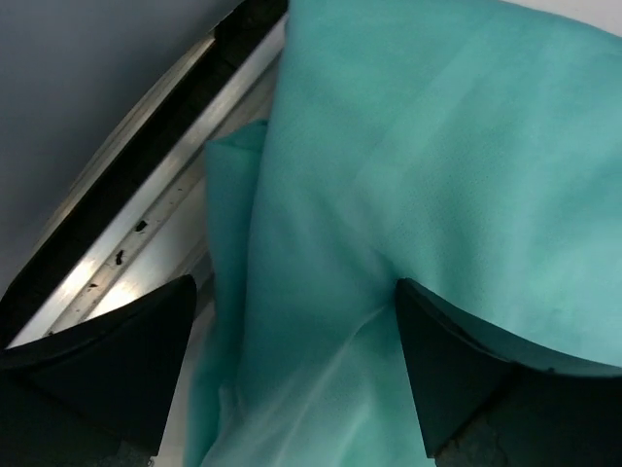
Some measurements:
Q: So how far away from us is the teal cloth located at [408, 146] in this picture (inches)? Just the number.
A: 5.3
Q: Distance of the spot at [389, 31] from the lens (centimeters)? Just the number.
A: 13.2
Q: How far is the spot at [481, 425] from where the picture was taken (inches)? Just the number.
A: 2.9
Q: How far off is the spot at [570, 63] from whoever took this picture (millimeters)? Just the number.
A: 145
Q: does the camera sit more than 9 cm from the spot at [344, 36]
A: yes
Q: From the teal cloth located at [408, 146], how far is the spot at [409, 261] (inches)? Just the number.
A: 1.6
